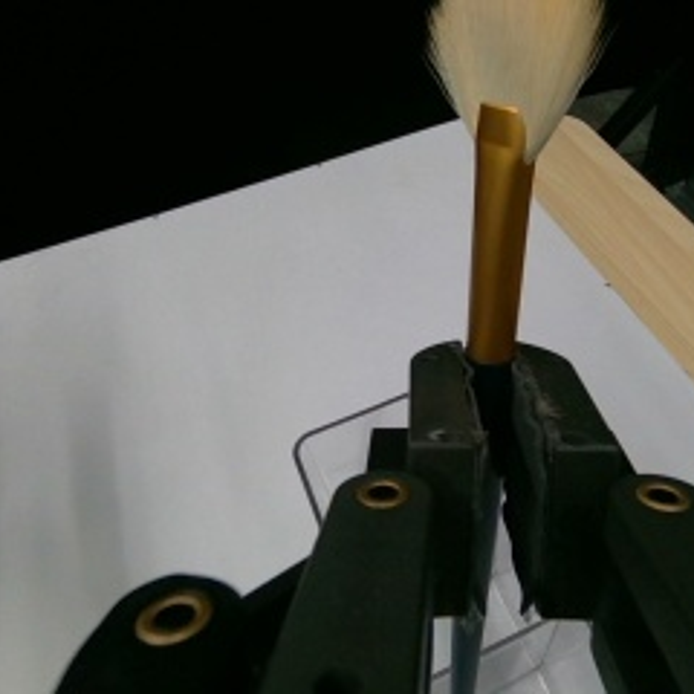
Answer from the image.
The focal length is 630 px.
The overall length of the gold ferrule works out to 37 mm.
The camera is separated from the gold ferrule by 82 mm.
